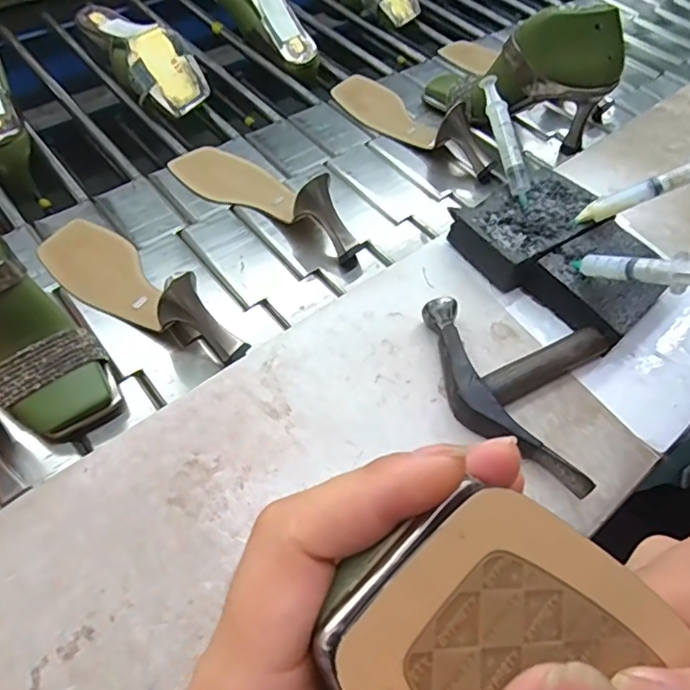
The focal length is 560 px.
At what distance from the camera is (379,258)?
0.570 metres

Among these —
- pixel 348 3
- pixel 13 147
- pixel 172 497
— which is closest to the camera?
pixel 172 497

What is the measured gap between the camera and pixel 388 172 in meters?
0.654

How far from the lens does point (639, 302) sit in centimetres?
43.9

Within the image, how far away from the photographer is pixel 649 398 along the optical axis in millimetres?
429

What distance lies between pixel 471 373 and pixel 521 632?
27.5 cm

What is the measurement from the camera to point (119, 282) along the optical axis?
1.709ft

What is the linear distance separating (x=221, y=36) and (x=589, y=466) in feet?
2.554

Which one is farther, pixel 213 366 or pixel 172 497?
pixel 213 366

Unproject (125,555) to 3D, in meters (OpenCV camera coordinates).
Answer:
(-0.131, 0.126, 0.337)

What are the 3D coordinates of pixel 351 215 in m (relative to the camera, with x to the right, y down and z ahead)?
(0.007, -0.139, 0.602)

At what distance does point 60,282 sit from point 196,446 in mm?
253

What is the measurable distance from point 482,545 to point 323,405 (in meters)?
0.275

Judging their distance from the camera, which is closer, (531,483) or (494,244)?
(531,483)

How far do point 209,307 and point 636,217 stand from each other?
414 mm

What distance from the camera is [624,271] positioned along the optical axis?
1.334ft

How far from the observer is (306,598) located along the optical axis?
0.400 feet

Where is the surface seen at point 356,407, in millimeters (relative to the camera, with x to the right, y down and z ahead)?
(8, 45, 406)

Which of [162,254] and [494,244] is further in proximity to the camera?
[162,254]

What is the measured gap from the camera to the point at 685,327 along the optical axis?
1.535 ft

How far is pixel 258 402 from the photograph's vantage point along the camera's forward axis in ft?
1.319

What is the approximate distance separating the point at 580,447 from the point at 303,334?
219 mm

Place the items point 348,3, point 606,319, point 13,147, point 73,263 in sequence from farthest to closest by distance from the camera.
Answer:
point 348,3
point 13,147
point 73,263
point 606,319
